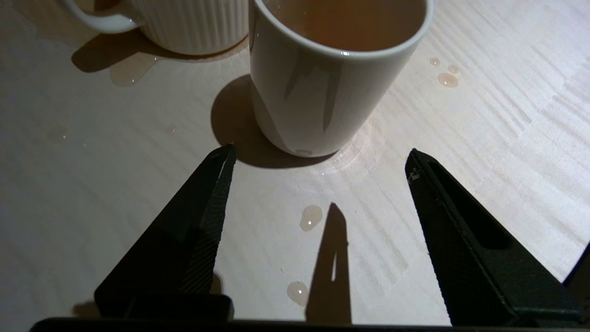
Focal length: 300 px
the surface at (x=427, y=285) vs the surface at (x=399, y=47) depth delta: 69 mm
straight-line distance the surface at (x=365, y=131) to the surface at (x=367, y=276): 102 mm
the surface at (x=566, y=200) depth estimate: 219 mm
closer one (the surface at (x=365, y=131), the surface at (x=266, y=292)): the surface at (x=266, y=292)
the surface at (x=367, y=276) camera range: 182 mm
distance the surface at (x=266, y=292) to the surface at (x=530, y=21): 376 mm
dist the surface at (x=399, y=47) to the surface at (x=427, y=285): 142 mm
